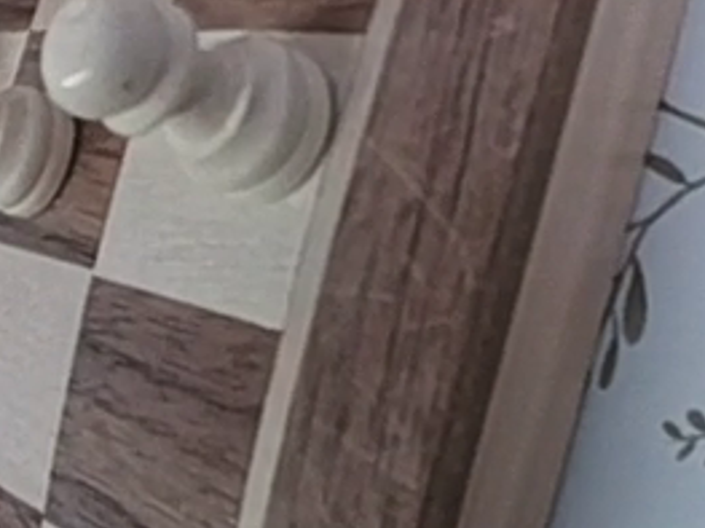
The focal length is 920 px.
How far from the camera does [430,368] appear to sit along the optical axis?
77 millimetres

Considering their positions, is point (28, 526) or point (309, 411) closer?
point (309, 411)

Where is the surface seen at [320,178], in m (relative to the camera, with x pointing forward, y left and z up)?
(0.088, 0.003, 0.008)

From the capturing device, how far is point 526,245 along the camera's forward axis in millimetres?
77

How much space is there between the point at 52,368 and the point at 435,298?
0.053 m

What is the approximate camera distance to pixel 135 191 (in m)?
0.103

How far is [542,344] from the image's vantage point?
0.270 ft

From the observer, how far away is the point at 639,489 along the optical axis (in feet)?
0.294

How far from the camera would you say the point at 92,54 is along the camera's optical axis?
0.230 feet

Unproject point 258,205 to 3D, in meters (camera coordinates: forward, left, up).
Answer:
(0.092, 0.009, 0.006)

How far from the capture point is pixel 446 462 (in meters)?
0.076

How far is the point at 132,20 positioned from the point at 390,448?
42 millimetres

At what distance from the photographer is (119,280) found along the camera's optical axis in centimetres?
10.2

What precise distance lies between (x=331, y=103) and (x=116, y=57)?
0.025m

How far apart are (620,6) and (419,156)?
0.94 inches

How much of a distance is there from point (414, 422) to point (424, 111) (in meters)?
0.028

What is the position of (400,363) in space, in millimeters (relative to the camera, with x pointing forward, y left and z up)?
(79, -4, -9)

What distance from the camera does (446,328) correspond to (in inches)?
3.04

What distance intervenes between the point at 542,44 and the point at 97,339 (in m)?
0.059

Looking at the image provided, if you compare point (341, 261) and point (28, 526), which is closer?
point (341, 261)

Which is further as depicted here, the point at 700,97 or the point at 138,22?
the point at 700,97
